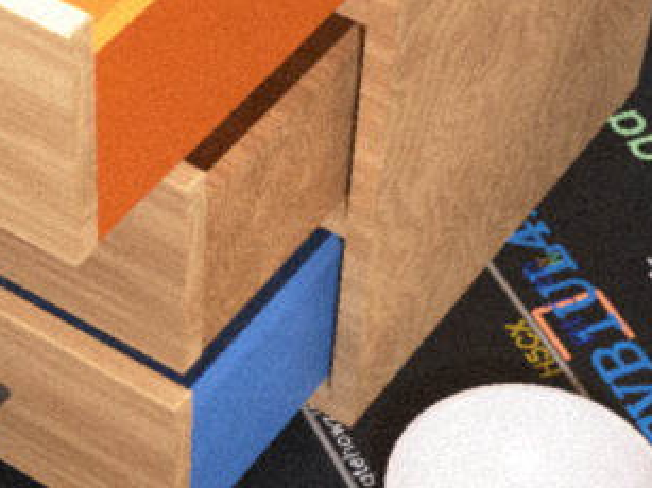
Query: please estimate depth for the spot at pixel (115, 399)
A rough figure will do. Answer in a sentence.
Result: The photo places the spot at pixel (115, 399) at a depth of 0.85 m.
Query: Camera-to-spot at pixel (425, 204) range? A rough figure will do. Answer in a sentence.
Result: From the lens, the spot at pixel (425, 204) is about 0.92 m away.
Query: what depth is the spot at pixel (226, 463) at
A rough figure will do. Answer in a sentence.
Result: The camera is separated from the spot at pixel (226, 463) by 0.91 m.
